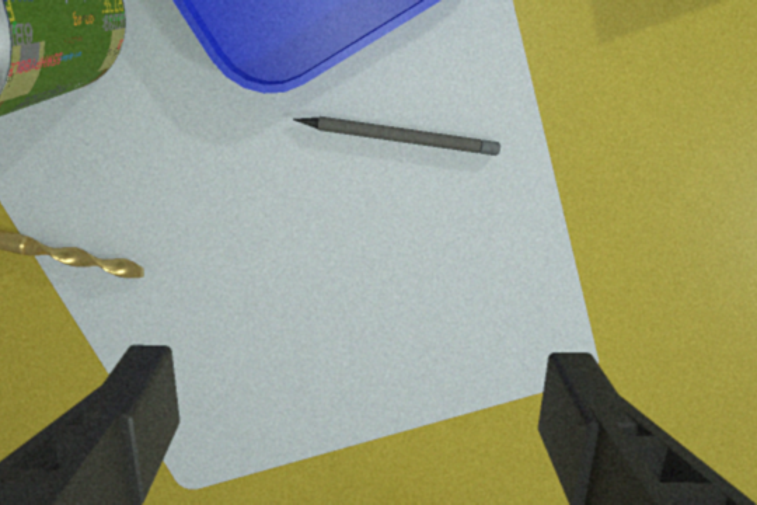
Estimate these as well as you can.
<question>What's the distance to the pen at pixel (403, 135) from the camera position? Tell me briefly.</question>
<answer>Roughly 11.7 inches from the viewpoint.</answer>
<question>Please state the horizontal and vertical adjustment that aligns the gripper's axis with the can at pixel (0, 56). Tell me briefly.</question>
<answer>4.5 inches left and 2.3 inches up in the gripper's frame.</answer>
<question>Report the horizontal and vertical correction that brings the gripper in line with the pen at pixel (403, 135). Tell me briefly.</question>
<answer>0.8 inches right and 0.6 inches up should do it.</answer>
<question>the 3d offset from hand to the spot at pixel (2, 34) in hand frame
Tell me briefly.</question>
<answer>Move 4.4 inches left, 2.6 inches up and 3.6 inches forward.</answer>
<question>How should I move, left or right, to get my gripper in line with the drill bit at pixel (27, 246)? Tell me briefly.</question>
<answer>That's left.</answer>
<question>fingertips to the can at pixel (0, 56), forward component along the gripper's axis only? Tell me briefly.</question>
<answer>Looks like 3.6 inches.</answer>
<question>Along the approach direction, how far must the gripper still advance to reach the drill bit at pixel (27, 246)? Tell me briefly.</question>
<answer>7.7 inches ahead.</answer>
